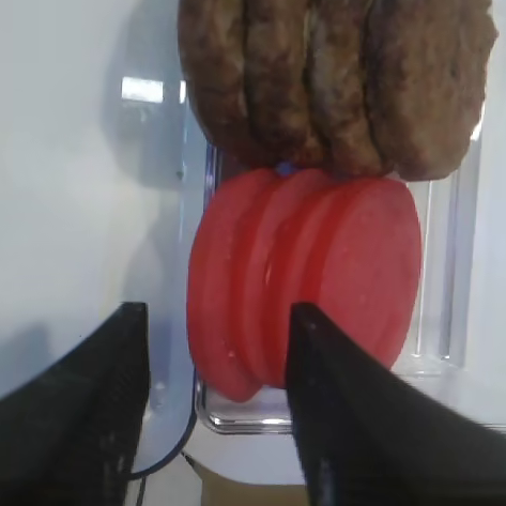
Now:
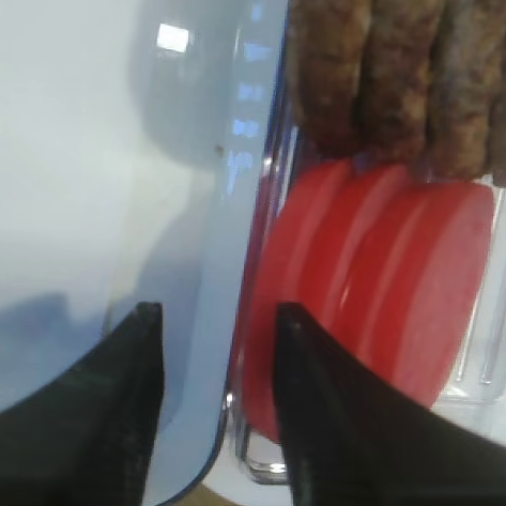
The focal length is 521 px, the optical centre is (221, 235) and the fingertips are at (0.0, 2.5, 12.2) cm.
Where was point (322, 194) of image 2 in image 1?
[236, 194]
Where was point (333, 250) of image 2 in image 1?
[250, 238]
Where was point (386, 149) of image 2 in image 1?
[287, 155]
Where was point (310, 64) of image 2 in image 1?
[202, 97]
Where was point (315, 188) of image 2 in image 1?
[229, 191]
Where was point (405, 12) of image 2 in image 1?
[266, 53]
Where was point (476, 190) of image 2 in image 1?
[384, 184]
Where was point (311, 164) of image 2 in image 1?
[235, 174]
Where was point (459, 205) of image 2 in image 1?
[365, 196]
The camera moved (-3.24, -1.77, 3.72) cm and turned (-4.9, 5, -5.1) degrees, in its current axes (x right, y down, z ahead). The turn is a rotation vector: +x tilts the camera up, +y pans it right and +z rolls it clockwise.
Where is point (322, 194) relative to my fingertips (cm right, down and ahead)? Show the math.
In image 1: (236, 194)
Lens distortion: small
Without the rotation = (236, 194) rotated by (4.9, -5, 5.1) degrees = (196, 148)
Parallax in x = 196 - 322 = -126 px
Pixels from centre = 196 - 221 = -25 px
Depth = (focal length · move right - pixels from centre · move ahead) / parallax = (521 · (-3.24) - (-25) · 3.72) / (-126) = (-1688.04 - (-93)) / (-126) = -1595.04 / (-126) = 12.7 cm
Right of the camera = (x - centre x) · depth / focal length = (322 - 221) · 12.7 / 521 = 2.5 cm
Down from the camera = (y - centre y) · depth / focal length = (194 - 235) · 12.7 / 521 = -1.0 cm
Offset = (right, down, depth) - fingertips = (2.5, -1.0, 12.7) - (0.0, 2.5, 12.2) = (2.5, -3.5, 0.5) cm
Between the fingers? no
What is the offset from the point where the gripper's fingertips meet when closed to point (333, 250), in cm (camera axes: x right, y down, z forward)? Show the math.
In image 1: (250, 238)
Lens distortion: small
Without the rotation = (250, 238) rotated by (4.9, -5, 5.1) degrees = (206, 194)
Parallax in x = 206 - 333 = -127 px
Pixels from centre = 206 - 221 = -15 px
Depth = (focal length · move right - pixels from centre · move ahead) / parallax = (521 · (-3.24) - (-15) · 3.72) / (-127) = (-1688.04 - (-55.8)) / (-127) = -1632.24 / (-127) = 12.9 cm
Right of the camera = (x - centre x) · depth / focal length = (333 - 221) · 12.9 / 521 = 2.8 cm
Down from the camera = (y - centre y) · depth / focal length = (250 - 235) · 12.9 / 521 = 0.4 cm
Offset = (right, down, depth) - fingertips = (2.8, 0.4, 12.9) - (0.0, 2.5, 12.2) = (2.8, -2.1, 0.7) cm
Between the fingers? no
